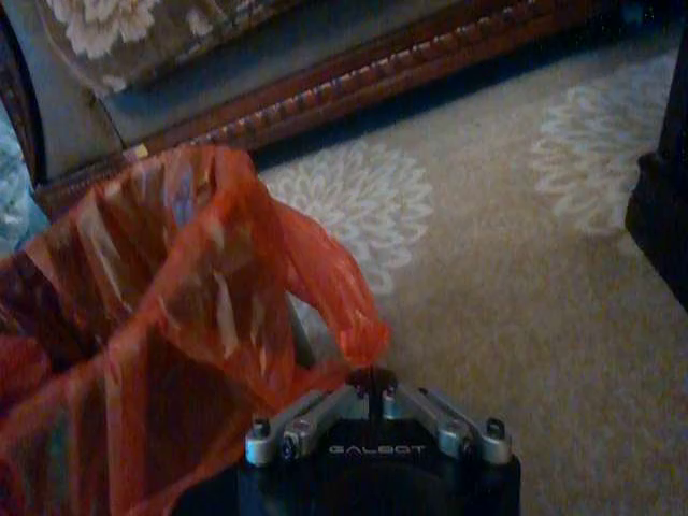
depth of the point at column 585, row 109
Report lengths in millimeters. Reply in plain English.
The point at column 585, row 109 is at a depth of 595 millimeters.
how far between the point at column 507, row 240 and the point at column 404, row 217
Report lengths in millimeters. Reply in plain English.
The Euclidean distance from the point at column 507, row 240 to the point at column 404, row 217 measures 167 millimeters.
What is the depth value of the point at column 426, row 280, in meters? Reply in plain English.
The point at column 426, row 280 is at a depth of 0.490 meters.
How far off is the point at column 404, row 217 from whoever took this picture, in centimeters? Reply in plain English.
The point at column 404, row 217 appears at a camera distance of 58.6 centimeters.
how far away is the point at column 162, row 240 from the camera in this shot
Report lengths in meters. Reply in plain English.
The z-distance from the camera to the point at column 162, row 240 is 0.309 meters.
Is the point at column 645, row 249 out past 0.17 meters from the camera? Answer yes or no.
yes
